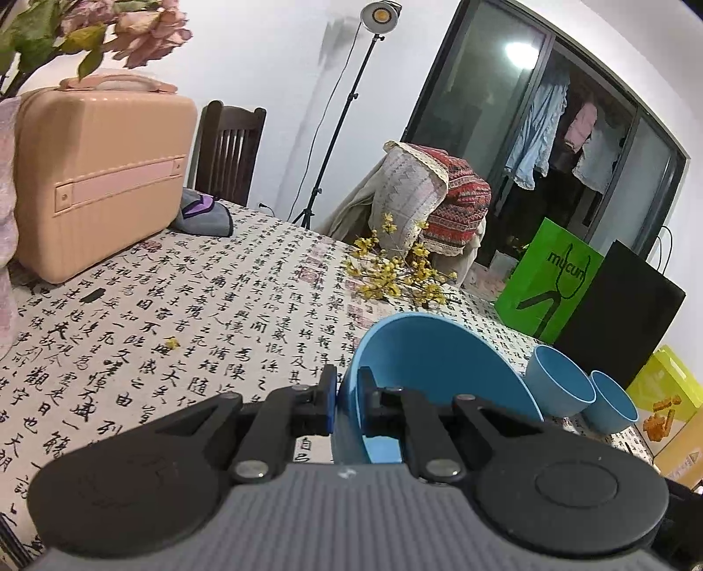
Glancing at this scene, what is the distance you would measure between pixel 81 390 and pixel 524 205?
11.569ft

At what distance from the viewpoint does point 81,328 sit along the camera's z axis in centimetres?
27.5

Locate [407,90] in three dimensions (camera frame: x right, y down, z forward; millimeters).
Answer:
(345, -1196, 1659)

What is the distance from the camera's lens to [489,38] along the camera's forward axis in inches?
60.28

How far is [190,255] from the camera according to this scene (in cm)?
48.9

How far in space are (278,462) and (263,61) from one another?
4.088 ft

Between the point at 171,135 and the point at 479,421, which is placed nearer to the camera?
the point at 479,421

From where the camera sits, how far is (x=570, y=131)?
6.771 feet

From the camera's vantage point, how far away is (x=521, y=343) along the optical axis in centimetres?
68.3

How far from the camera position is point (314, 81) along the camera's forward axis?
156.9cm

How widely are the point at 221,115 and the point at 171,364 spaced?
0.749 m

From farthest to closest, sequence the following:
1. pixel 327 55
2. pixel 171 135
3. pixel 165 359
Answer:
pixel 327 55 → pixel 171 135 → pixel 165 359

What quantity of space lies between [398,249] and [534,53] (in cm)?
189.7

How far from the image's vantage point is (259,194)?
160.6 centimetres

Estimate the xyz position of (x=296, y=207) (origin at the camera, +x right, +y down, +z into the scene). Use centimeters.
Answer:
(-30.9, -50.7, 190.3)

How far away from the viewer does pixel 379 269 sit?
0.706 meters

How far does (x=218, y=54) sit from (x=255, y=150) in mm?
469

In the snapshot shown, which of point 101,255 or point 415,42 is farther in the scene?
point 415,42

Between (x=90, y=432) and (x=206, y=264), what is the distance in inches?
13.22

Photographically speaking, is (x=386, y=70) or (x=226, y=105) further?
(x=386, y=70)

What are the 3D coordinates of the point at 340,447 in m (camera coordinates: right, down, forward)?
(-0.004, 0.065, 0.128)

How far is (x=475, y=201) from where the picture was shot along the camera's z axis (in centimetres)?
119.8

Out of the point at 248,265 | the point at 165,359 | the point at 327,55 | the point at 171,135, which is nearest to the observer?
the point at 165,359
